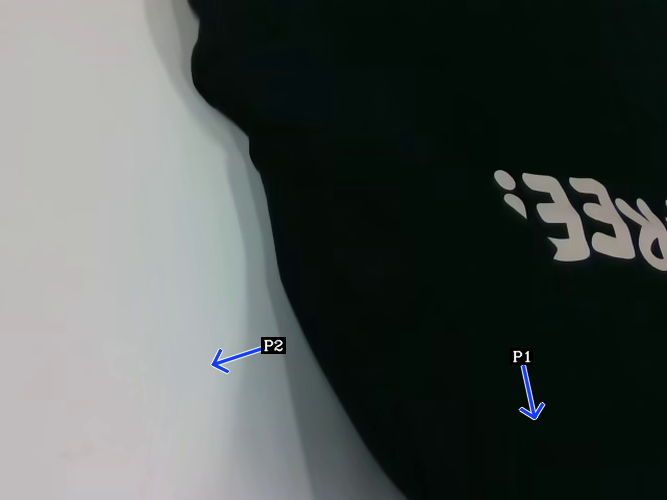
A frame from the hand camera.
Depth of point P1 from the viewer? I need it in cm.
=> 26.4
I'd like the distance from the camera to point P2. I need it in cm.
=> 21.8
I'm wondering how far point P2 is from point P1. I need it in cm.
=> 13.6
